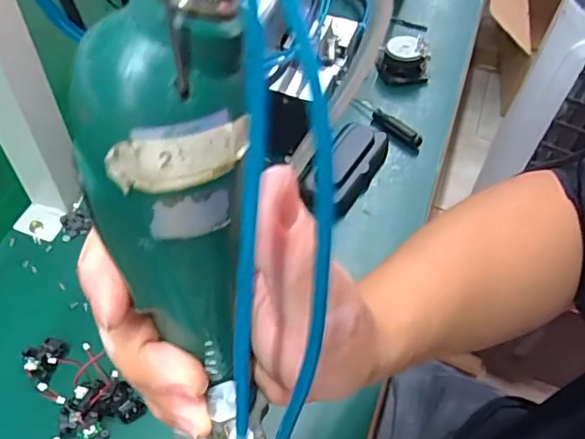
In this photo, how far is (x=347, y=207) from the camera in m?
0.534

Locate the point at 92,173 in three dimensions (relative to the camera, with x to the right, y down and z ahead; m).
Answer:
(-0.050, -0.011, 0.143)

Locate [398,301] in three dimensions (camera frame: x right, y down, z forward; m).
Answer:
(0.051, 0.040, 0.276)

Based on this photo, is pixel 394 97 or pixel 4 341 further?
pixel 394 97

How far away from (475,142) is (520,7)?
0.493 meters

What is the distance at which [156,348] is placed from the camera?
0.646 feet

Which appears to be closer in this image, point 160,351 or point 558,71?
point 160,351

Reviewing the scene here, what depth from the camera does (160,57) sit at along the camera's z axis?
0.412 feet

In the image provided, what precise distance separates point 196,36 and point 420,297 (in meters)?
0.193

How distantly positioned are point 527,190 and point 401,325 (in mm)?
162

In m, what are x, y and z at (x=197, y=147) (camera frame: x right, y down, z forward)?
(-0.023, -0.017, 0.138)

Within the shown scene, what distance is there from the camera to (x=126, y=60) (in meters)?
0.126

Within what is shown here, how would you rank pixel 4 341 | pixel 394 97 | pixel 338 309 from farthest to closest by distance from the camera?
pixel 394 97 → pixel 4 341 → pixel 338 309

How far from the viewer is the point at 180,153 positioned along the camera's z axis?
137 mm

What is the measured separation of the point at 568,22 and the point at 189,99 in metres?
0.617

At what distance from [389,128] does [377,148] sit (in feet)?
0.131

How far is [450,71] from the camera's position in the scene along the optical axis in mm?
655

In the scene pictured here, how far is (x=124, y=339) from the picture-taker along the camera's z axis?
0.197m

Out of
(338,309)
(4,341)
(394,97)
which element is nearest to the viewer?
(338,309)

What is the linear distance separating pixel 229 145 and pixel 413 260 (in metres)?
0.194

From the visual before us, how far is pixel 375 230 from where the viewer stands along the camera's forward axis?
1.712 feet

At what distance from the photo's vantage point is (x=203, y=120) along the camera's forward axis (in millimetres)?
135
